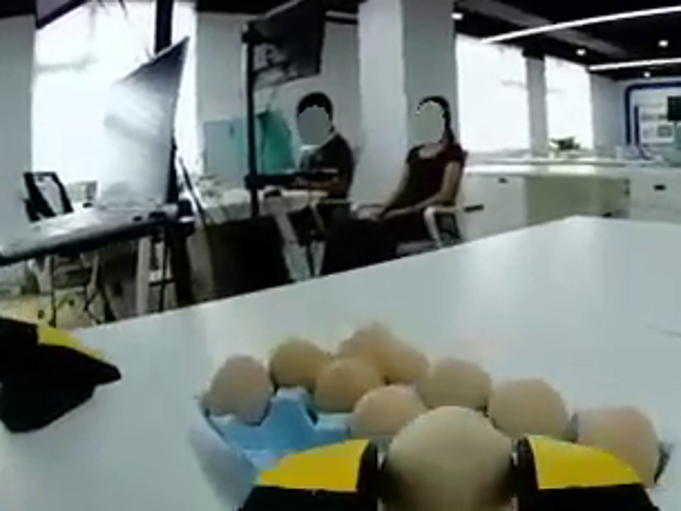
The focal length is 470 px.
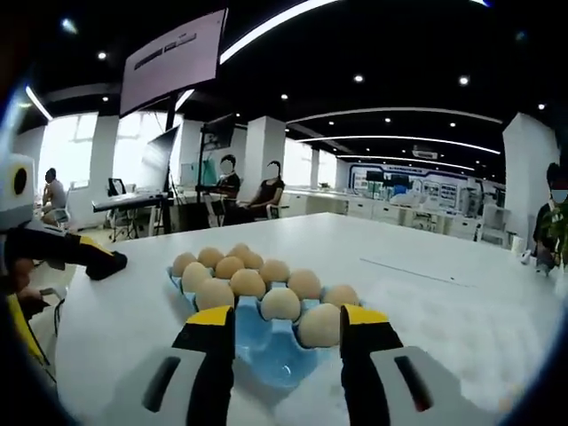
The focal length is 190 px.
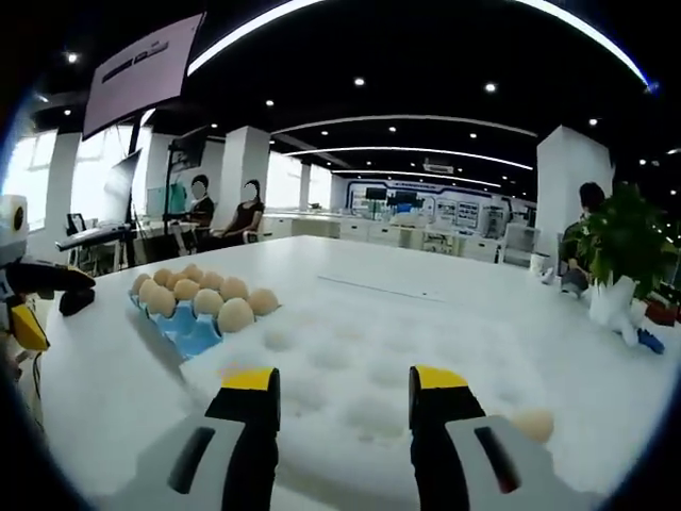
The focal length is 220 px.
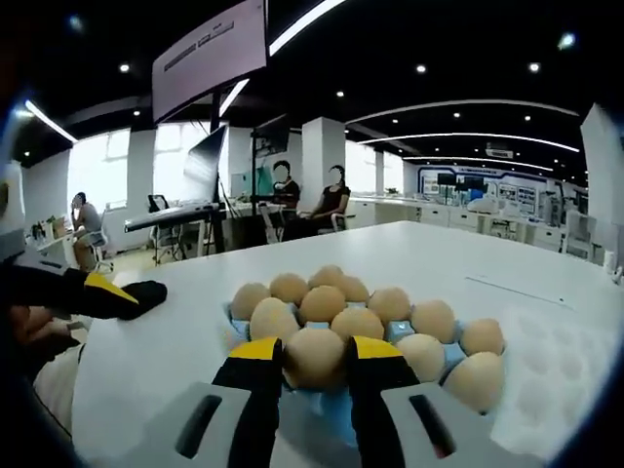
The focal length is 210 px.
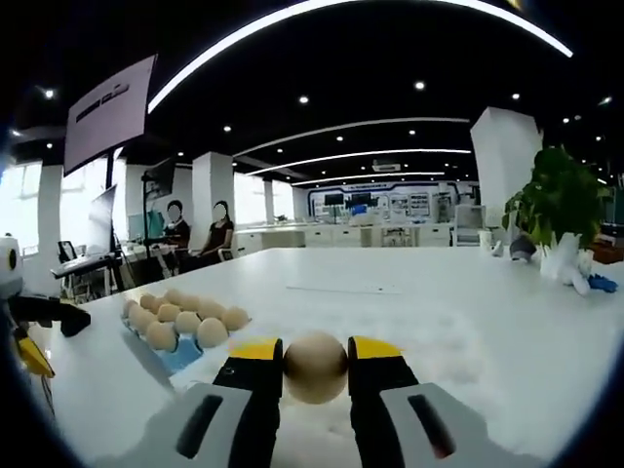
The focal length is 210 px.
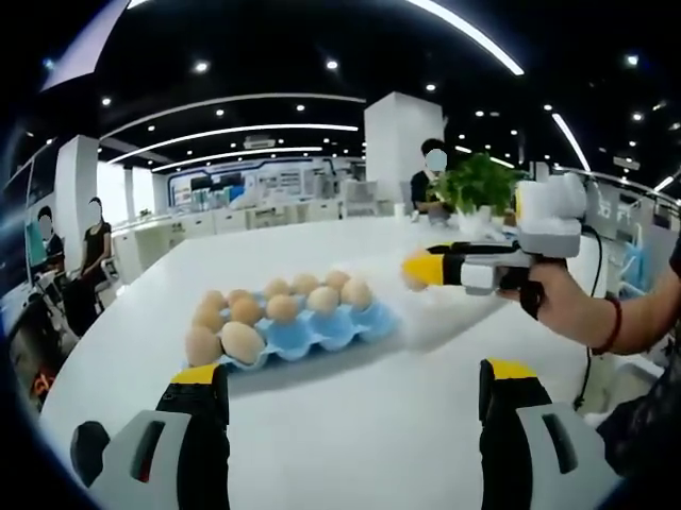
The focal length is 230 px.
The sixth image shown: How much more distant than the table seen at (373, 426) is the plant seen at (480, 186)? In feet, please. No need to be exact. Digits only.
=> 2
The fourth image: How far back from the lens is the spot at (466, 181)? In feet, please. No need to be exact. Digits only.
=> 14
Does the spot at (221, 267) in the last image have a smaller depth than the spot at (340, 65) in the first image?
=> yes
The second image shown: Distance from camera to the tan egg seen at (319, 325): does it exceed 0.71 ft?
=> no
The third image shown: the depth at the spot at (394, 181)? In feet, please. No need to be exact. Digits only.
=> 20
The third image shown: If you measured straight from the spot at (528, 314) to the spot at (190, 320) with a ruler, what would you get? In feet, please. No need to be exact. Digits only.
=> 2
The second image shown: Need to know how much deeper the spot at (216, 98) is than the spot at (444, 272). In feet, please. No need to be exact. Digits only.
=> 10
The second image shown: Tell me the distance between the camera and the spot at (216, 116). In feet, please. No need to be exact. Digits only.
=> 14
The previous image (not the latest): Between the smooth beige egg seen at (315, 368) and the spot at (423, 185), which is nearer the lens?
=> smooth beige egg seen at (315, 368)
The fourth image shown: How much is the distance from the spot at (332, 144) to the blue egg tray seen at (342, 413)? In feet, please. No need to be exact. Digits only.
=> 16
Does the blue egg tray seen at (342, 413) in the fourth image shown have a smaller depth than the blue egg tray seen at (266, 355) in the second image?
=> yes
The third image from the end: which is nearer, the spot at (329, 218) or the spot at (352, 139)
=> spot at (329, 218)
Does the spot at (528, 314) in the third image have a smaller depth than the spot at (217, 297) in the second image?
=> no
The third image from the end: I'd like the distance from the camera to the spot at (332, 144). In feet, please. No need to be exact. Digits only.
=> 14
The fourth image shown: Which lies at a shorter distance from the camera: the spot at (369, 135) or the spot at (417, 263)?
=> spot at (417, 263)
